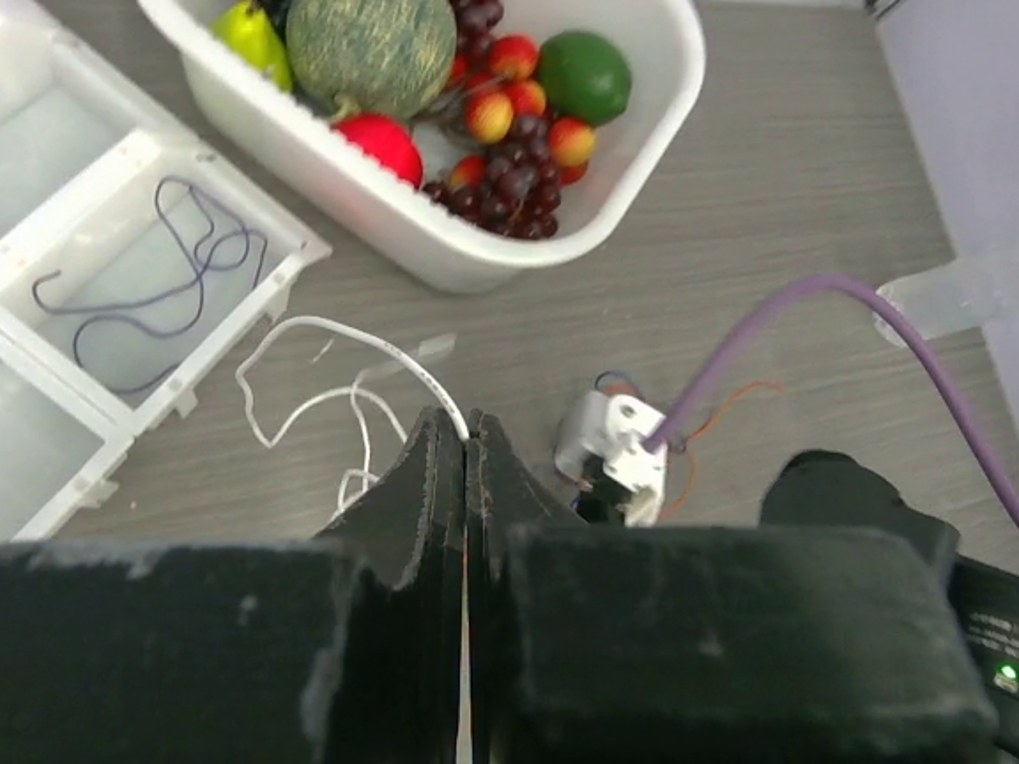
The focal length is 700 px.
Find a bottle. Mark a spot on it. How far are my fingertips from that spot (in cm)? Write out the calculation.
Where the fingertips would meet: pixel (461, 428), depth ~ 14.9 cm
Bottle: pixel (973, 290), depth ~ 58.3 cm
Ahead = object depth - fingertip depth = 58.3 - 14.9 = 43.4 cm
Right of the fingertips ~ 42.5 cm
Down from the fingertips ~ -6.3 cm
Straight-line distance = sqrt(ahead**2 + right**2 + down**2) = sqrt(43.4**2 + 42.5**2 + (-6.3)**2) = 61.1 cm
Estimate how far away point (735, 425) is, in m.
0.594
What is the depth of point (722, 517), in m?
0.568
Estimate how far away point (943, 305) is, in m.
0.610
